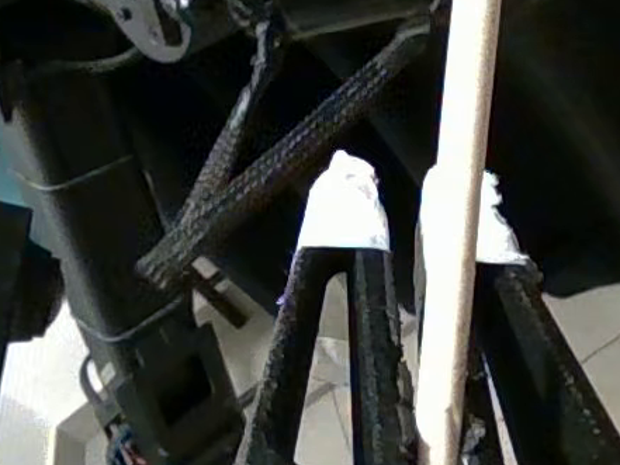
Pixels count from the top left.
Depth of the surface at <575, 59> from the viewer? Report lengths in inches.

19.0in

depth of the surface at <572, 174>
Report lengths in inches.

21.4in

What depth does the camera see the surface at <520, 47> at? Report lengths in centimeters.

49.4cm

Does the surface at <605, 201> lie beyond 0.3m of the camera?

Yes

